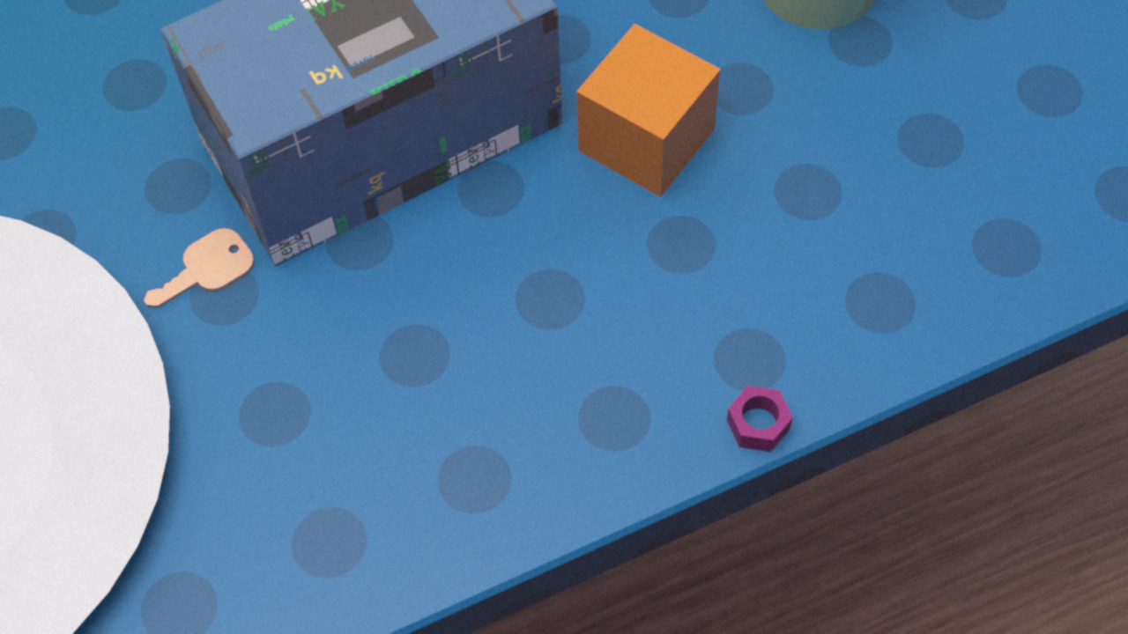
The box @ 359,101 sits 563 mm from the camera.
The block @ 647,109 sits 599 mm from the camera.
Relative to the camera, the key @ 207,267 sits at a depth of 611 mm.
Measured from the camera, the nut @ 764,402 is 576 mm away.
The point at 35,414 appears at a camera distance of 582 mm.
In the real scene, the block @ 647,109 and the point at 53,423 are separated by 237 mm, point to point.
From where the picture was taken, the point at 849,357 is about 590 mm away.
